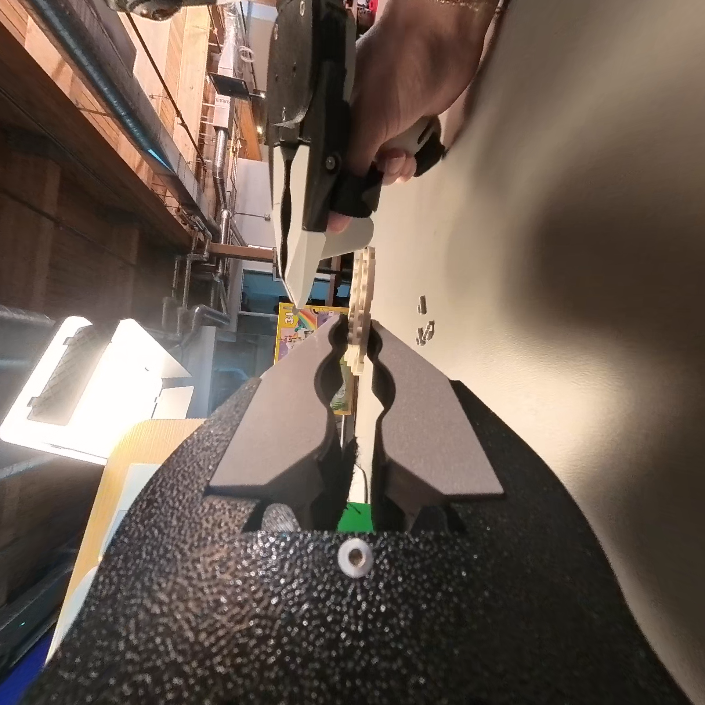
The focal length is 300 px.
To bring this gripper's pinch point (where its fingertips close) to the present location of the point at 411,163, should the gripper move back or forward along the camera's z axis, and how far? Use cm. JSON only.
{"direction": "forward", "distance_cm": 4.8}

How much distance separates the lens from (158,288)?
443.9cm

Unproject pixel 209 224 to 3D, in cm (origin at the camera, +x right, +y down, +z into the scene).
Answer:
(-231.3, -206.9, 479.7)

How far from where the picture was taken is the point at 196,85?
4.86 m

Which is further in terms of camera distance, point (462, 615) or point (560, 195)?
point (560, 195)

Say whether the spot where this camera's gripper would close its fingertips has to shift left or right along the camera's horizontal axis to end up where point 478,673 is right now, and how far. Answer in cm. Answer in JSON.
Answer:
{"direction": "right", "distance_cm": 1.6}

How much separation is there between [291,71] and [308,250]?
87mm

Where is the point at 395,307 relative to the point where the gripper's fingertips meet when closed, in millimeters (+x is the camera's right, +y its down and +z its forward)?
(44, -31, 152)

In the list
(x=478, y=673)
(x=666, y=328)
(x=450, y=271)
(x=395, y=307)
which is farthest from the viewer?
(x=395, y=307)

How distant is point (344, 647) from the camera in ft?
0.13

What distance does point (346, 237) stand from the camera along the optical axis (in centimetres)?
20.0

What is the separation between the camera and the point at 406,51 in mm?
145

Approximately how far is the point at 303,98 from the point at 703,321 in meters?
0.17

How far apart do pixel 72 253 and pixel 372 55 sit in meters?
4.32

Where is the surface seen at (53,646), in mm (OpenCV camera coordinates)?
(-363, 357, 359)

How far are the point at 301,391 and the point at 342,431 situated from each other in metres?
0.55

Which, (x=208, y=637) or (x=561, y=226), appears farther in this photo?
(x=561, y=226)

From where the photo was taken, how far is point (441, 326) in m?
0.20

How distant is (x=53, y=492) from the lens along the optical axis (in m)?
2.85

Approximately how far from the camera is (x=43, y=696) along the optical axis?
3.9 cm

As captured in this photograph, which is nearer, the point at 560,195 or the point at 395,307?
the point at 560,195

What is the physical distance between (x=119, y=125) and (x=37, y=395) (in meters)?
3.76

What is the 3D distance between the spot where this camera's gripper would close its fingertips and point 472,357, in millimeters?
65

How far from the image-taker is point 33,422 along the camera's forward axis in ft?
1.35

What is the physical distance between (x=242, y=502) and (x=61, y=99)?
12.276 feet

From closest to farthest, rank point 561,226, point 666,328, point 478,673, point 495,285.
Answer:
1. point 478,673
2. point 666,328
3. point 561,226
4. point 495,285

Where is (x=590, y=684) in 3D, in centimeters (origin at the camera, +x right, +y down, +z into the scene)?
(3.1, 4.3, 3.8)
